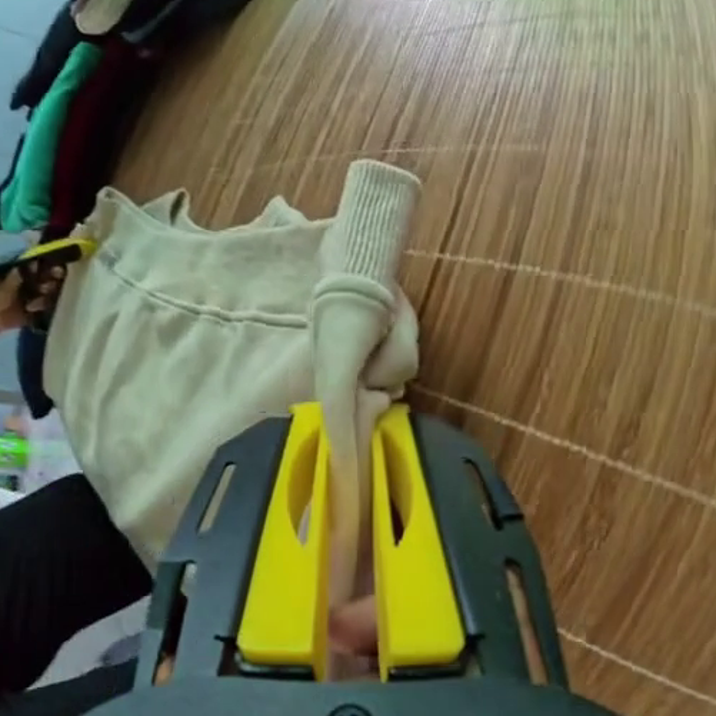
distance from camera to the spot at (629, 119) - 152 millimetres
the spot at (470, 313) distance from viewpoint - 181 millimetres
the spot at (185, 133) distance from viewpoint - 457 millimetres
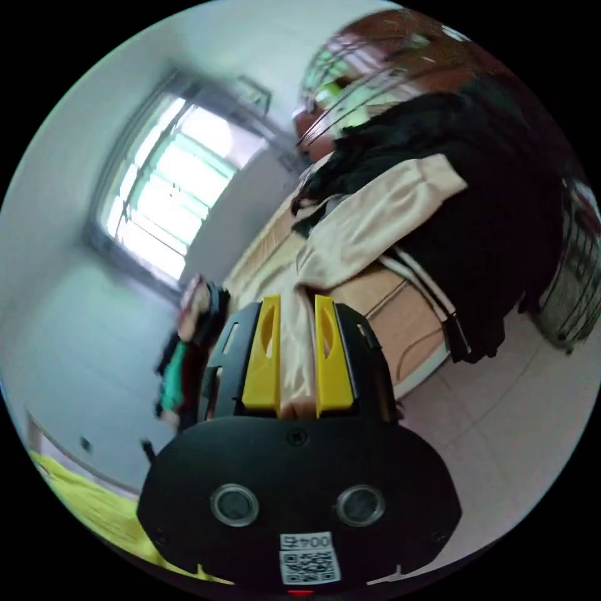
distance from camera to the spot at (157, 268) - 2129 millimetres
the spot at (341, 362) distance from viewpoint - 74 millimetres
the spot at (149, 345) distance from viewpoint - 1701 millimetres
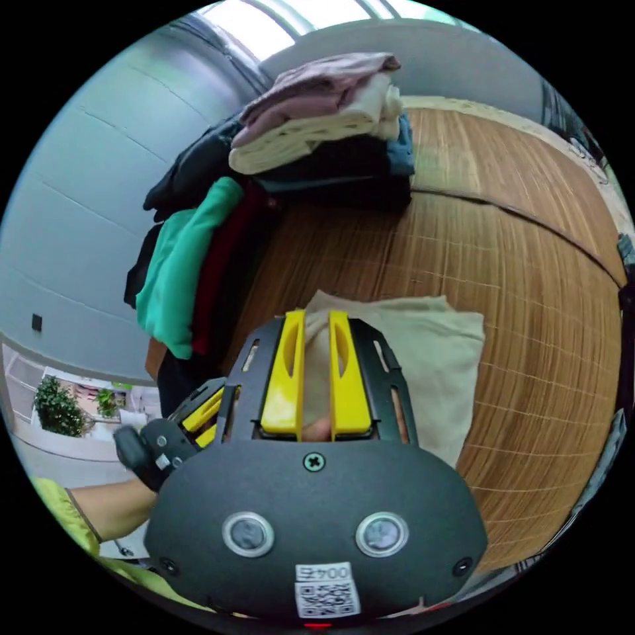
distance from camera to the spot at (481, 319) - 194 millimetres
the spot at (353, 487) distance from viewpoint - 38 millimetres
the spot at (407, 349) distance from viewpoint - 221 millimetres
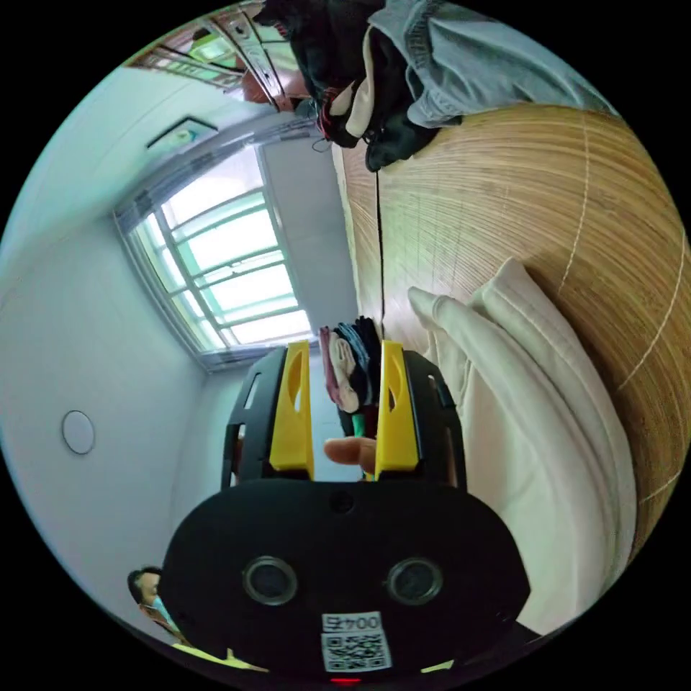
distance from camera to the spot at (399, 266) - 454 millimetres
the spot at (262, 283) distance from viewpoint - 2214 millimetres
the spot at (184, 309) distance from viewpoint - 2268 millimetres
